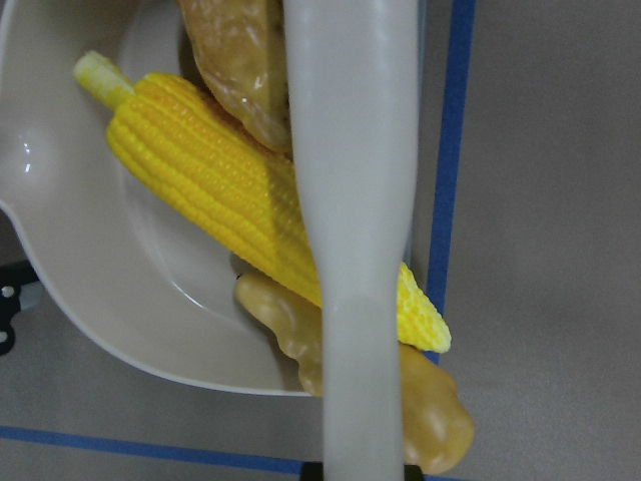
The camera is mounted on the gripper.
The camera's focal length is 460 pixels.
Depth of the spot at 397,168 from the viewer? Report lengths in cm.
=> Roughly 12.5 centimeters from the viewpoint.
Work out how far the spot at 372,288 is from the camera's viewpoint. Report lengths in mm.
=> It's 124 millimeters away.
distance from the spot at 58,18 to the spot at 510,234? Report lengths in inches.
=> About 8.9 inches.
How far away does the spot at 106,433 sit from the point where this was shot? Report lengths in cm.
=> Looks like 30.0 centimeters.
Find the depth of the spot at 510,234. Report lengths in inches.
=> Estimated at 9.1 inches.
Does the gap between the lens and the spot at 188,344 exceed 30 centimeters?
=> No
